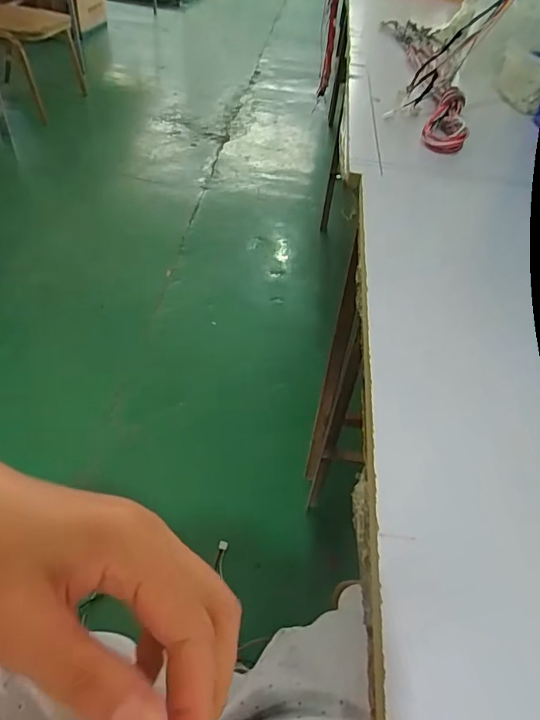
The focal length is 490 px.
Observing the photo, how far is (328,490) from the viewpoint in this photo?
1.15m

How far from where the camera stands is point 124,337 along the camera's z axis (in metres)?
1.62

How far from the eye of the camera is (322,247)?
1951 millimetres

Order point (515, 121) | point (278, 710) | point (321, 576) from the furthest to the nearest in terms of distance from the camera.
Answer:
point (321, 576) → point (515, 121) → point (278, 710)

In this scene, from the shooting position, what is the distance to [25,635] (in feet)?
0.52

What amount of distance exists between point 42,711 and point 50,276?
149.8cm

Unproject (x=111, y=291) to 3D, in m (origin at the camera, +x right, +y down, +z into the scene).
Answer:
(-0.548, -0.237, 1.683)

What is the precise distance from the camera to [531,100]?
0.82m

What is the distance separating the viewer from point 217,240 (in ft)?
6.21

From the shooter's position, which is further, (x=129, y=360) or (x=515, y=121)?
(x=129, y=360)

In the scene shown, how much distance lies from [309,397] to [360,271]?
35.70 inches

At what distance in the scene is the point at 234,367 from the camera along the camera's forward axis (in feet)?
5.14

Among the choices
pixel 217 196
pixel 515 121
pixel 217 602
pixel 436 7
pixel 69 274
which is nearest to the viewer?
pixel 217 602

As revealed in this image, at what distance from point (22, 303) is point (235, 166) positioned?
4.023ft

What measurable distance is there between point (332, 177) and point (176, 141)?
1041 millimetres

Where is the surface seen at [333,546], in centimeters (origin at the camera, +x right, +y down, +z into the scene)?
(14.0, 41.3, 108.0)

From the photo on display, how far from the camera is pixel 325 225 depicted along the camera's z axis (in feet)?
6.33

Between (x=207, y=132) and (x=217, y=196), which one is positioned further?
(x=207, y=132)

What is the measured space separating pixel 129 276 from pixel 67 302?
22.7 cm

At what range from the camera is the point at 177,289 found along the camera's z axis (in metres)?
1.73

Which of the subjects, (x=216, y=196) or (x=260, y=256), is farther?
(x=216, y=196)

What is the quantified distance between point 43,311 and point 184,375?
1.741 ft

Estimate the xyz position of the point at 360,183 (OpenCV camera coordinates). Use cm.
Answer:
(11.4, -22.2, 61.2)
